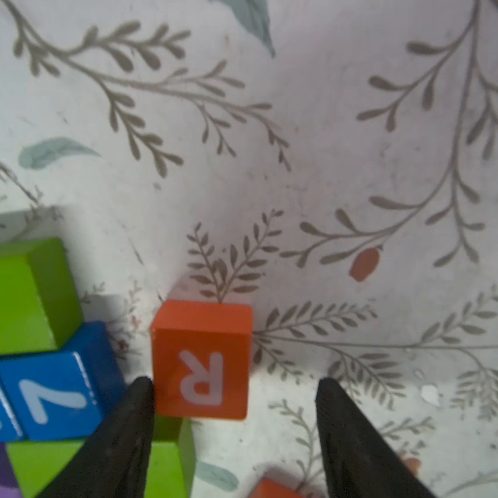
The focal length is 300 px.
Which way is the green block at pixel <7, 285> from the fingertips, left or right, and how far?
Left by 65 millimetres.
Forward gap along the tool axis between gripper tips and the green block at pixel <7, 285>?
About 6 millimetres.
